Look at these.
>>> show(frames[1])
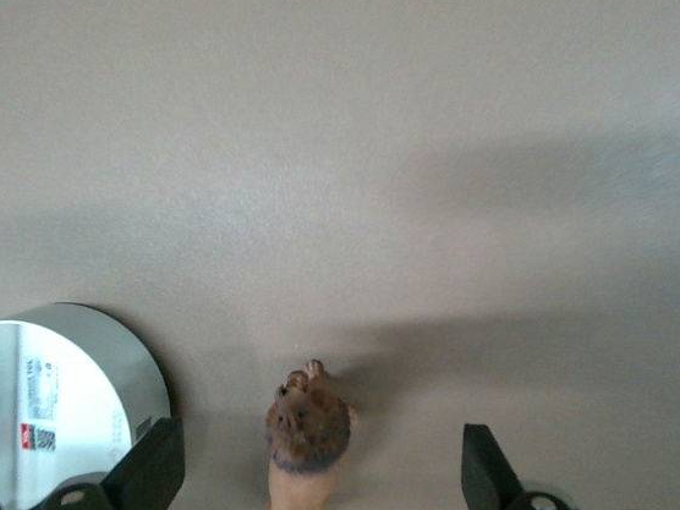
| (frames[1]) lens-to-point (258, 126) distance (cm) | 23.3 |
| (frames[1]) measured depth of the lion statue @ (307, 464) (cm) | 17.1 |
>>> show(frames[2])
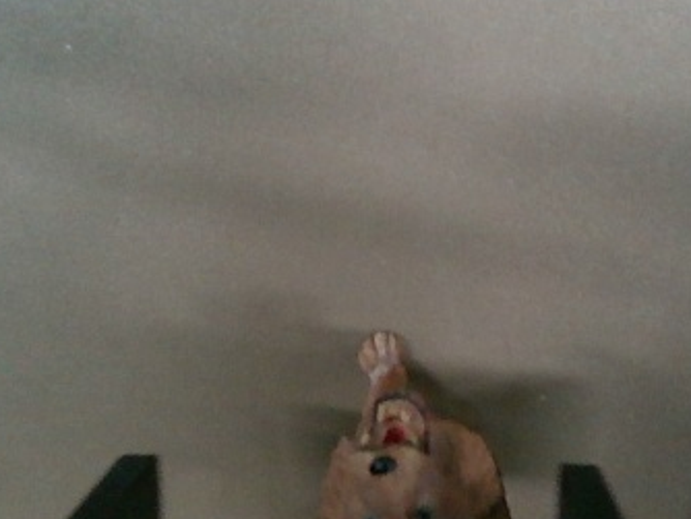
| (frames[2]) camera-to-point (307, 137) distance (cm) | 16.6 |
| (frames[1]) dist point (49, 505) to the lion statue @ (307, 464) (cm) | 8.8 |
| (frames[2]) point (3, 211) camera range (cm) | 18.1 |
